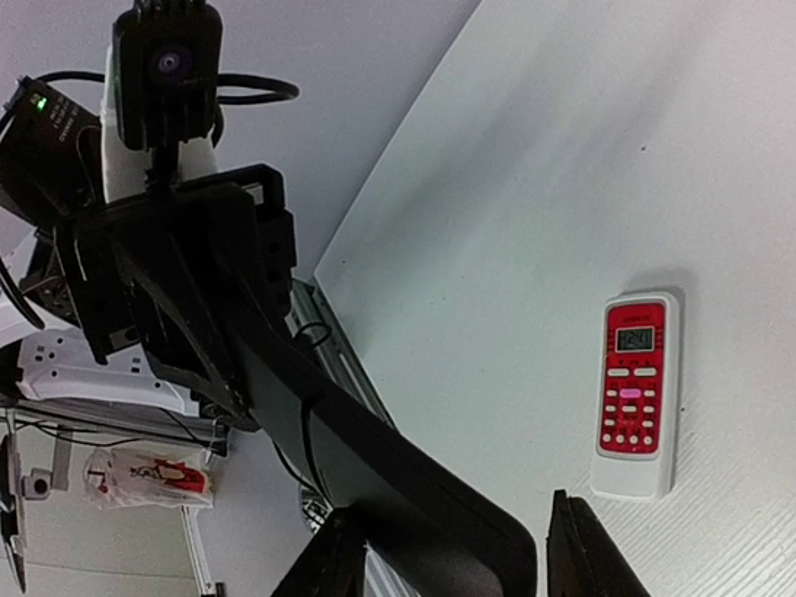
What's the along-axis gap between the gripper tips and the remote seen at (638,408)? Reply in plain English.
Moving straight along its axis, the tool tip reaches the level of the remote seen at (638,408) after 162 mm.
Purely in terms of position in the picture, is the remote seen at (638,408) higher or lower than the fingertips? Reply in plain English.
The remote seen at (638,408) is higher in the picture.
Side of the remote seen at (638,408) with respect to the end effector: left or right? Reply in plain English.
To line up with the remote seen at (638,408), the gripper must shift right.
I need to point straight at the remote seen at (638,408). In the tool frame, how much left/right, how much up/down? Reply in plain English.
The alignment correction needed for the remote seen at (638,408) in the gripper frame is 117 mm right and 116 mm down.
